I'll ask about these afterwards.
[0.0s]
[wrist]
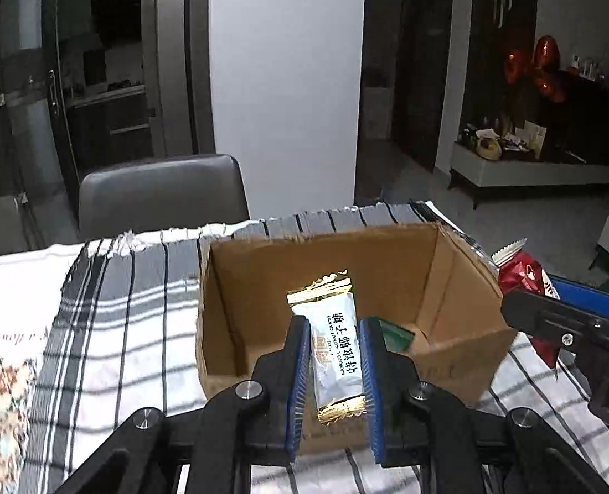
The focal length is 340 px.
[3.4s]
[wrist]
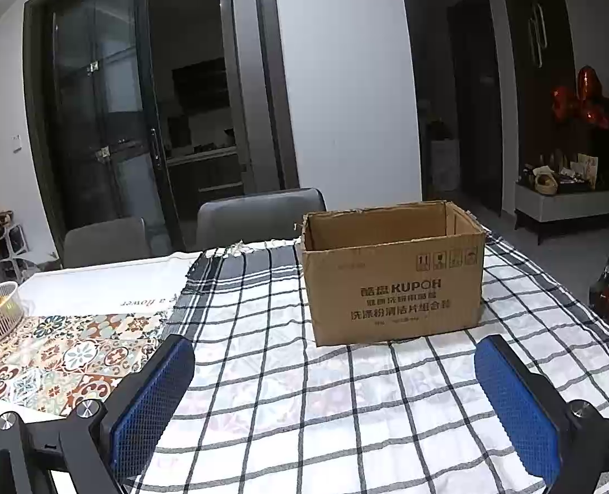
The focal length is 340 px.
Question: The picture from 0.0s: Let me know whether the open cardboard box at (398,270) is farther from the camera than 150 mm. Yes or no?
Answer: yes

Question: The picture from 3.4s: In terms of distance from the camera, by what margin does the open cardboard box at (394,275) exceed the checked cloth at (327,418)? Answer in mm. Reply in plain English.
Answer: The depth of the open cardboard box at (394,275) exceeds that of the checked cloth at (327,418) by 57 mm.

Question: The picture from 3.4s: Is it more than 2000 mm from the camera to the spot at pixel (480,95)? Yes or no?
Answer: yes

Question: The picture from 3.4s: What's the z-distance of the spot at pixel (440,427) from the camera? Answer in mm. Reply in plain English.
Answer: Seen from the camera, the spot at pixel (440,427) lies at a depth of 299 mm.

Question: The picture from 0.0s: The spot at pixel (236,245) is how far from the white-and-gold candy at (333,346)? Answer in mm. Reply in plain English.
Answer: The segment joining the white-and-gold candy at (333,346) and the spot at pixel (236,245) has a length of 194 mm.

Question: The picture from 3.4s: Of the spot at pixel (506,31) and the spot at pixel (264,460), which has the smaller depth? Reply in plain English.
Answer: Between the spot at pixel (264,460) and the spot at pixel (506,31), the nearer to the camera turns out to be the spot at pixel (264,460).

